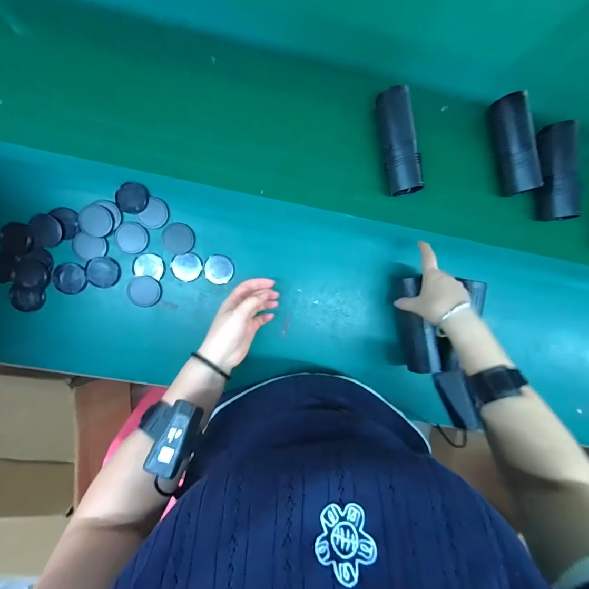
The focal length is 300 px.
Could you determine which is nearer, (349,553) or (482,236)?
(349,553)

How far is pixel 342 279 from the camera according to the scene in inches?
20.84

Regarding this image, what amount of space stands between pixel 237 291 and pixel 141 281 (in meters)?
0.19

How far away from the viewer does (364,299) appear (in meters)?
0.53

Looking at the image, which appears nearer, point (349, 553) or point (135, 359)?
point (349, 553)

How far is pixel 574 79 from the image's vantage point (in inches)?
46.14

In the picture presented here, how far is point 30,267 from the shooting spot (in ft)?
1.57

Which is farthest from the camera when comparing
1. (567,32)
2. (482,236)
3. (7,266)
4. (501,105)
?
(567,32)

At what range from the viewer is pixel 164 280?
501mm

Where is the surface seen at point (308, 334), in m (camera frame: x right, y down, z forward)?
(0.024, 0.069, 0.521)

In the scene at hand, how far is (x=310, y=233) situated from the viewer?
21.05 inches

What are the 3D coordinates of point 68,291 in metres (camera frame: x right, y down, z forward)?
(-0.366, -0.005, 0.486)

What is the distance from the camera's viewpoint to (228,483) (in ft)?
0.65

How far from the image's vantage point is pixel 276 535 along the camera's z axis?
0.569 feet

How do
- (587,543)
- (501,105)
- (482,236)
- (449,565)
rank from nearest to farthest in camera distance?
1. (449,565)
2. (587,543)
3. (501,105)
4. (482,236)

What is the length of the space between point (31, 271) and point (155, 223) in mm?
208

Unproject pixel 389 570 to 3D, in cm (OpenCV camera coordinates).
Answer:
(5.2, 15.3, 16.6)

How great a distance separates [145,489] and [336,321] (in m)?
0.35

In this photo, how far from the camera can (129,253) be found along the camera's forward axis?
1.625ft

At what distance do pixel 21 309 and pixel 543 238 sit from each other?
3.121ft

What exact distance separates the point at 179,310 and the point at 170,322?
2.5 centimetres

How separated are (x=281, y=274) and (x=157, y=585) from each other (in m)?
0.42

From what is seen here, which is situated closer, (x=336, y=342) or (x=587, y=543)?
(x=587, y=543)
